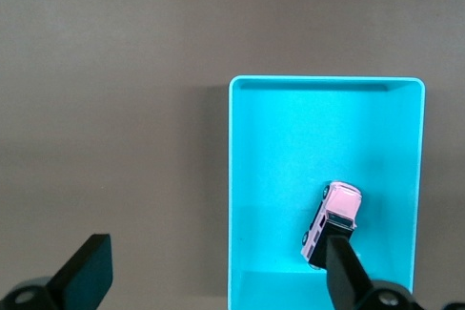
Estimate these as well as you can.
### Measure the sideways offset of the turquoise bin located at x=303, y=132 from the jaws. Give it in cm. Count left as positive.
-10.1

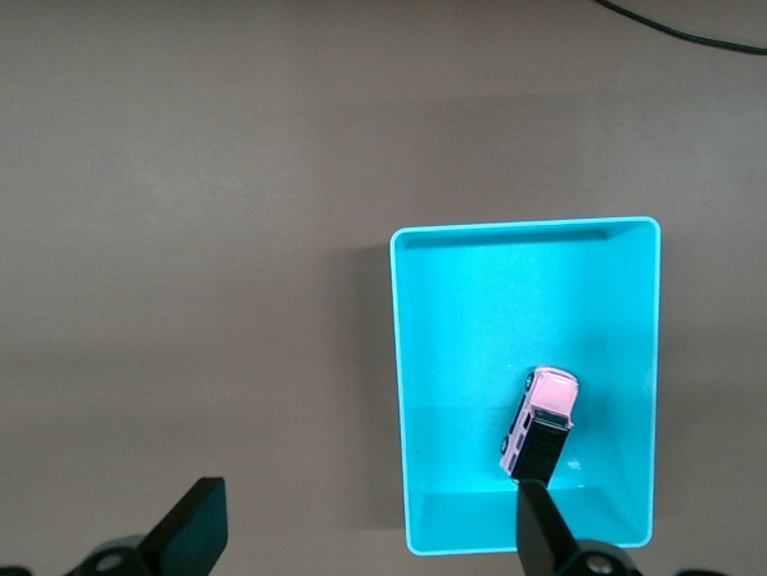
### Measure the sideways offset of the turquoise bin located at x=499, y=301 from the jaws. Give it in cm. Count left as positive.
-11.5

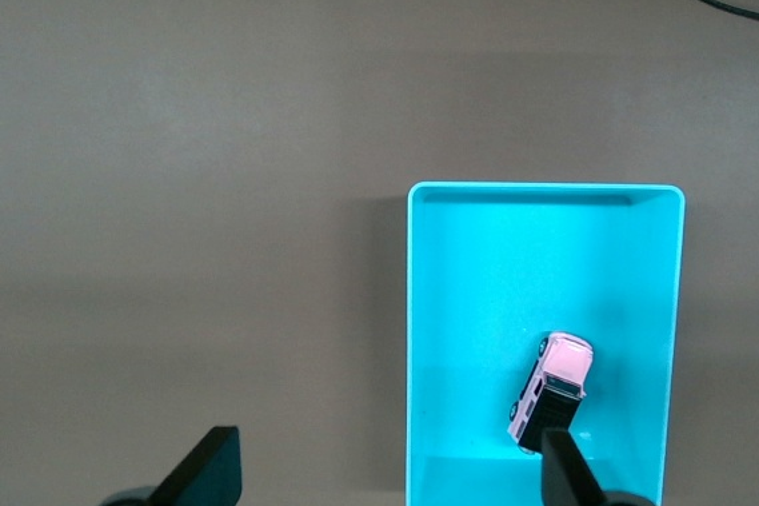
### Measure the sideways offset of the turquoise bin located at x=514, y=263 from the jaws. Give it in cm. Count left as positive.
-10.6

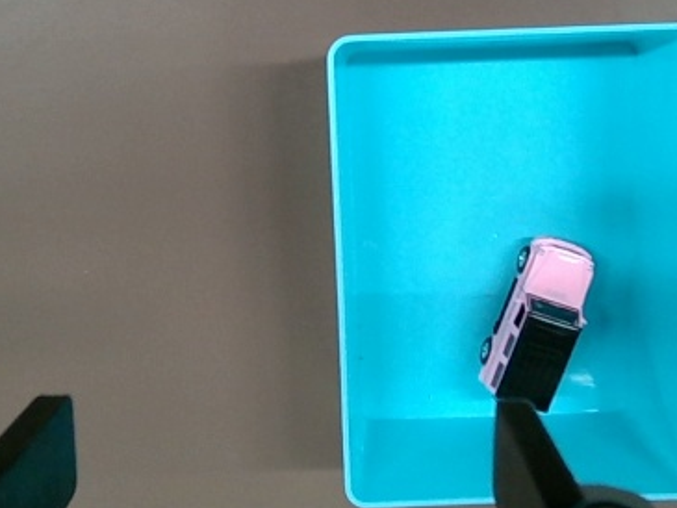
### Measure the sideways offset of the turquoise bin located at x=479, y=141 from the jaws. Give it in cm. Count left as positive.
-12.4

